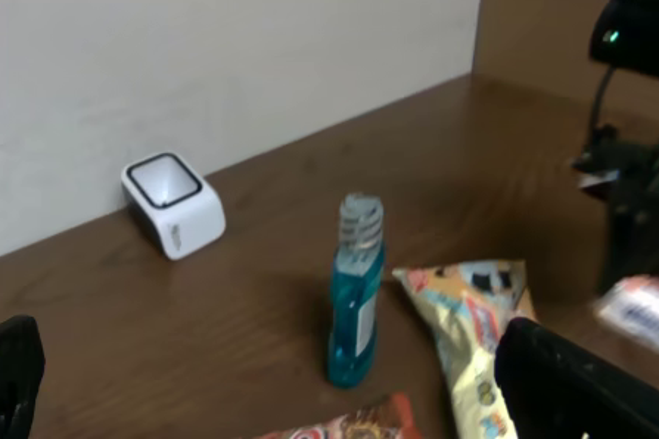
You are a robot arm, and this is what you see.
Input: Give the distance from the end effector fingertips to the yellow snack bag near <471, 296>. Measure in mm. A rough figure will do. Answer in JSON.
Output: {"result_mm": 396}
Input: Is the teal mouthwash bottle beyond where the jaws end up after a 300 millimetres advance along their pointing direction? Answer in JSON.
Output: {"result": false}
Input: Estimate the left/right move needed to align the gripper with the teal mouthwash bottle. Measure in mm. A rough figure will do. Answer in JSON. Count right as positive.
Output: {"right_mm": 71}
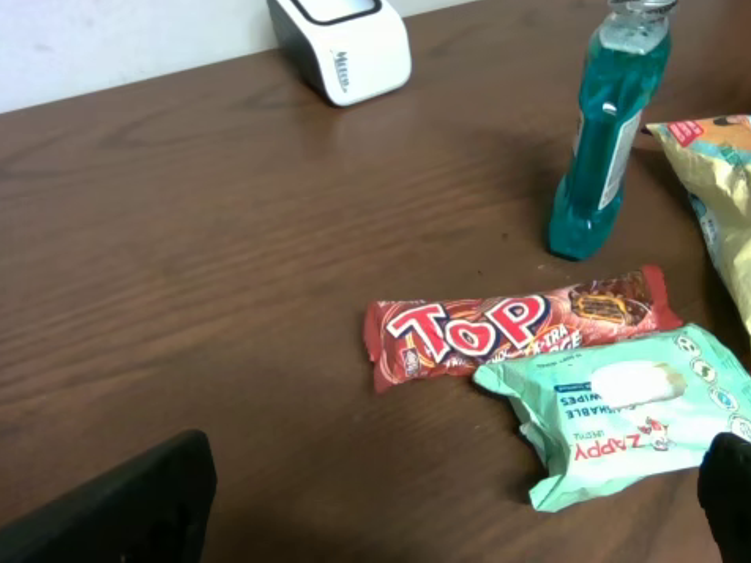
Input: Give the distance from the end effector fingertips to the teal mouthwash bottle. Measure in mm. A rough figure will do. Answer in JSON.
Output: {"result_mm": 217}
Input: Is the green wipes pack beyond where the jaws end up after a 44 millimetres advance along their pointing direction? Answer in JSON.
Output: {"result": true}
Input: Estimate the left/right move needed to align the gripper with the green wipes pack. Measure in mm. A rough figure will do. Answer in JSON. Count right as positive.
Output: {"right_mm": 75}
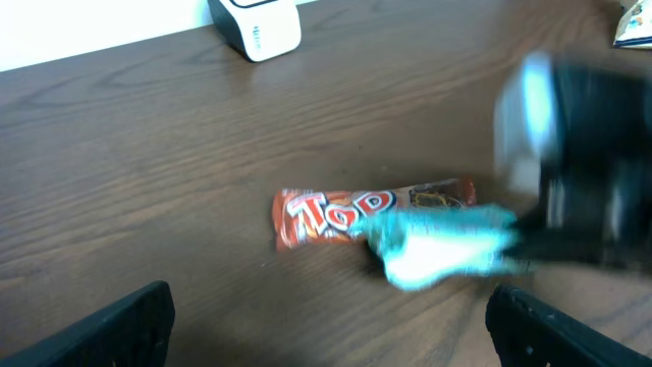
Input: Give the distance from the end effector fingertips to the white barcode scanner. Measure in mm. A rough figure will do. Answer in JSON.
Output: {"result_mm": 402}
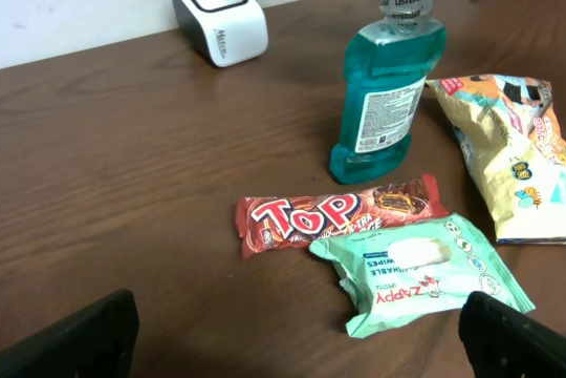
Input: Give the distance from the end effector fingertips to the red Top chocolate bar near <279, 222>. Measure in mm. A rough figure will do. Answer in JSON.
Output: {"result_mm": 161}
